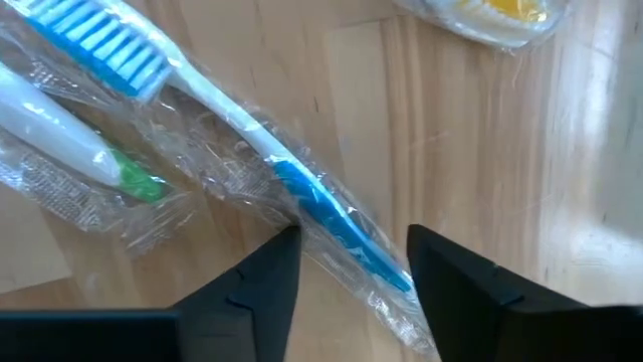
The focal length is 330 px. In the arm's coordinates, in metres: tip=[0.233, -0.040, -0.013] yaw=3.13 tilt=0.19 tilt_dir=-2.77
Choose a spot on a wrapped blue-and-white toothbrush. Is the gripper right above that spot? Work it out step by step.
Wrapped blue-and-white toothbrush: pixel (300, 186)
Where the gripper would land: (359, 236)
Error right in the image ≈ -0.020 m
Error up in the image ≈ 0.021 m
Image right, in the arm's axes = (cos(yaw), sin(yaw)) = (cos(3.13), sin(3.13)) = (-1.000, 0.012)
Image up, in the arm's axes = (-sin(yaw), cos(yaw)) = (-0.012, -1.000)
Move = error right × image right + error up × image up = -0.020 × (-1.000, 0.012) + 0.021 × (-0.012, -1.000) = (0.020, -0.021) m
New position = tip + move = (0.233, -0.040) + (0.020, -0.021) = (0.253, -0.061) m
Distance to move = √(0.020² + (-0.021)²) = 0.029 m
Lined up (within 0.02 m)? 0.029 ≥ 0.02, so no
